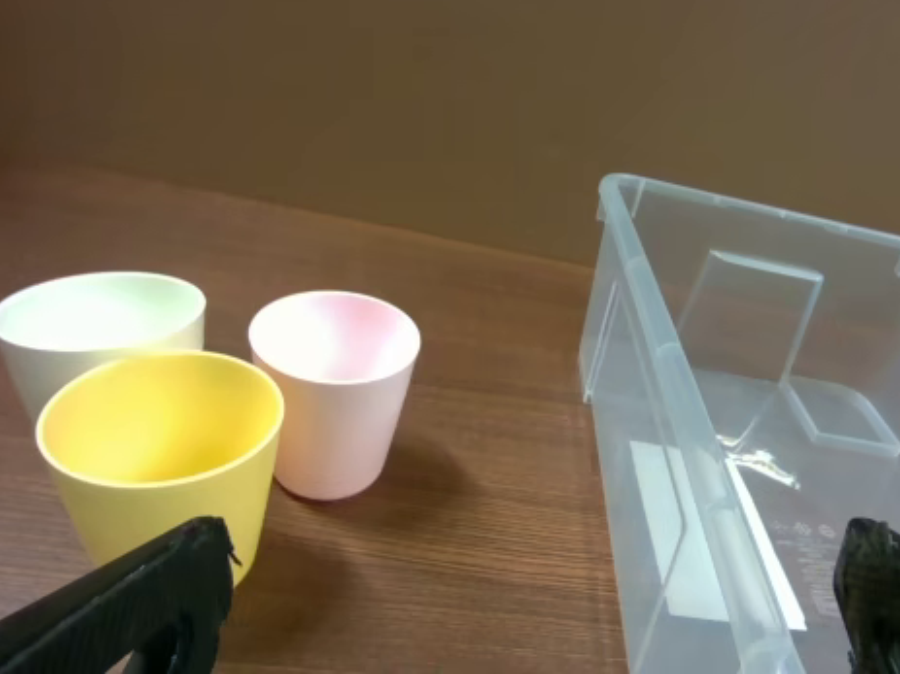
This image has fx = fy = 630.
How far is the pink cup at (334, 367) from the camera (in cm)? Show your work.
Physical span: about 10.2 cm
Opposite edges: (334, 292), (334, 498)
Span in the image = 498 - 292 = 206 px
Depth = focal length * physical span / span in the image = 630 * 10.2 / 206 = 31.2 cm
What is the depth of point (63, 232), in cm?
46.4
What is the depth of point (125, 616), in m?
0.072
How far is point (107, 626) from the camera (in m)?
0.069
